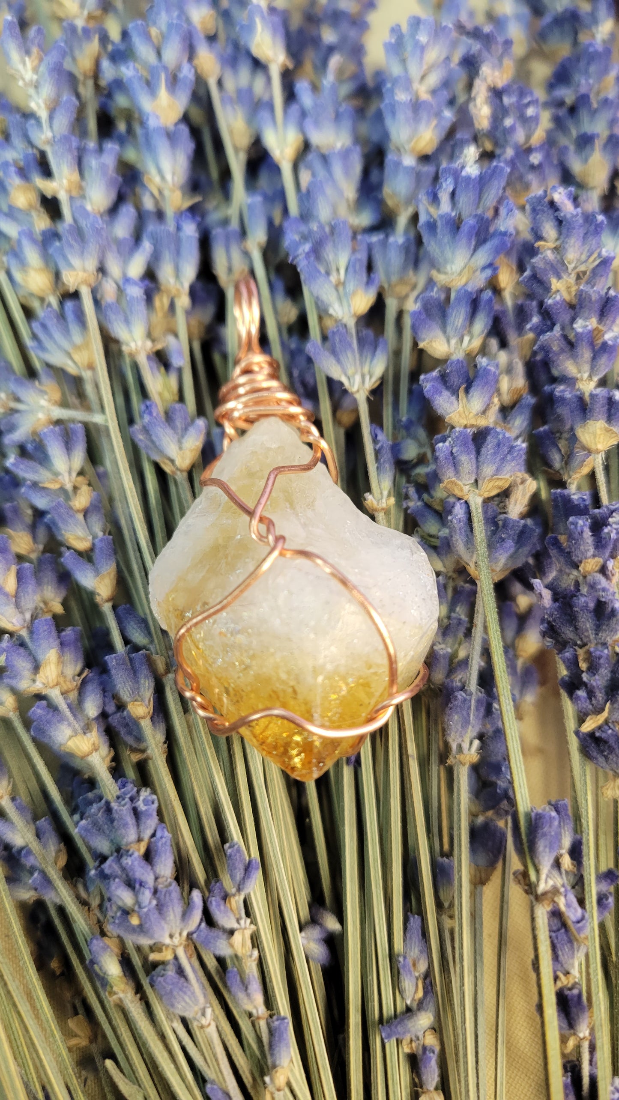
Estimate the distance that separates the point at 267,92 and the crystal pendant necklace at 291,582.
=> My estimate is 78 millimeters.
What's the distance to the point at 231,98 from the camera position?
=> Looks like 136 millimeters.
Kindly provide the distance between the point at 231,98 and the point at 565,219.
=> Looks like 50 millimeters.
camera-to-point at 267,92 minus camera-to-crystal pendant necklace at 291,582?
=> Something like 39 millimeters.
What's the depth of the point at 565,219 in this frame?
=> It's roughly 118 millimeters from the lens.
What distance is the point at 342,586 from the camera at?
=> Maybe 100 millimeters.
